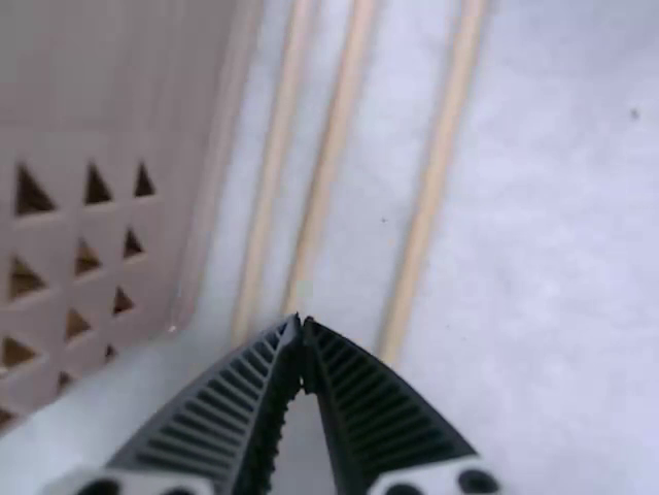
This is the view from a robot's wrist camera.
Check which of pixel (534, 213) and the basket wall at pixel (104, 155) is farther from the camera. Pixel (534, 213)
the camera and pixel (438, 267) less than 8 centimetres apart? Nope
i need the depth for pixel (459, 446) 8.7 centimetres
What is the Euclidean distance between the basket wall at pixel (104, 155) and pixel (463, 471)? 9.1 centimetres
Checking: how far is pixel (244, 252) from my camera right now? 14.4 centimetres
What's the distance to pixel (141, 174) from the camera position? 11.2 centimetres
